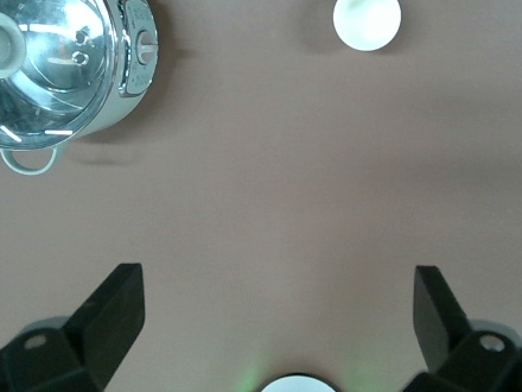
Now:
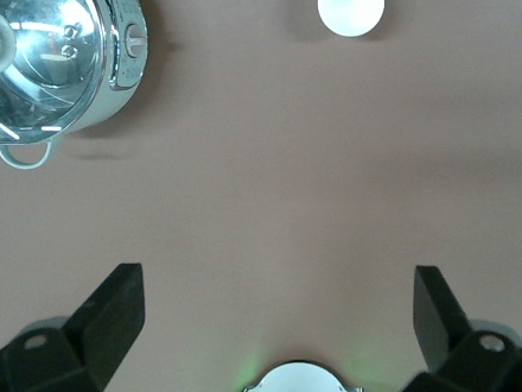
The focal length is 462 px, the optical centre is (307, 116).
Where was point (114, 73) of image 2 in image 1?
[124, 79]
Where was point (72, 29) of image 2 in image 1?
[83, 34]
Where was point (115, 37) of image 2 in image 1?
[126, 43]
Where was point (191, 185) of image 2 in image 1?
[196, 194]
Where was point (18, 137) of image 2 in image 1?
[22, 141]
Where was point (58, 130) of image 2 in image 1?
[64, 135]
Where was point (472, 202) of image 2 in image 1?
[479, 219]
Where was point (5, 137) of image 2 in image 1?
[10, 141]
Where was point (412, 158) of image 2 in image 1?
[420, 173]
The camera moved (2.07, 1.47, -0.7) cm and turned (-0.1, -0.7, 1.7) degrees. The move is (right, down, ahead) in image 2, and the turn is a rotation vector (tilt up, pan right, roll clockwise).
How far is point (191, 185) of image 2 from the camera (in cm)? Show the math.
Same point in image 1: (196, 194)
Lens distortion: small
Corrected for the turn = (196, 194) rotated by (0.1, 0.7, -1.7) degrees = (204, 196)
Disparity in x = 204 - 191 = 13 px
Pixels from centre = 204 - 307 = -103 px
Depth = (focal length * move right - pixels from centre * move ahead) / disparity = (462 * 2.07 - (-103) * (-0.7)) / 13 = (956.34 - 72.1) / 13 = 884.24 / 13 = 68.0 cm
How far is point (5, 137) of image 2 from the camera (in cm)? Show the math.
Same point in image 1: (10, 141)
Lens distortion: small
Corrected for the turn = (10, 141) rotated by (0.1, 0.7, -1.7) degrees = (19, 149)
Disparity in x = 19 - 5 = 14 px
Pixels from centre = 19 - 307 = -288 px
Depth = (focal length * move right - pixels from centre * move ahead) / disparity = (462 * 2.07 - (-288) * (-0.7)) / 14 = (956.34 - 201.6) / 14 = 754.74 / 14 = 53.9 cm
